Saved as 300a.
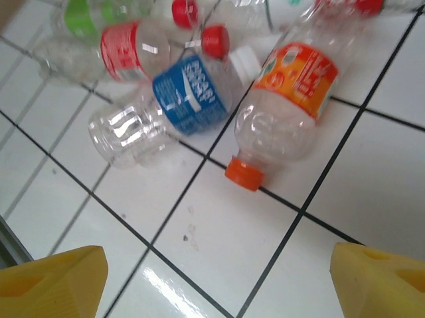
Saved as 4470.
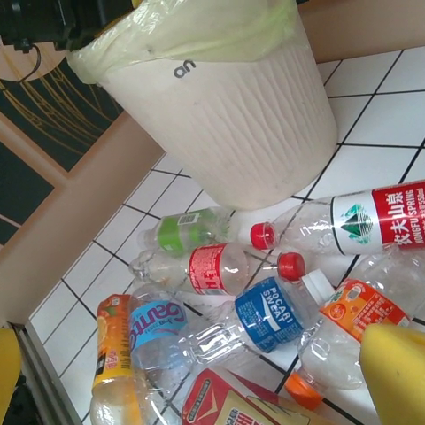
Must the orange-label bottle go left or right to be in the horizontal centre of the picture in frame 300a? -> left
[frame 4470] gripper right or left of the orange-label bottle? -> right
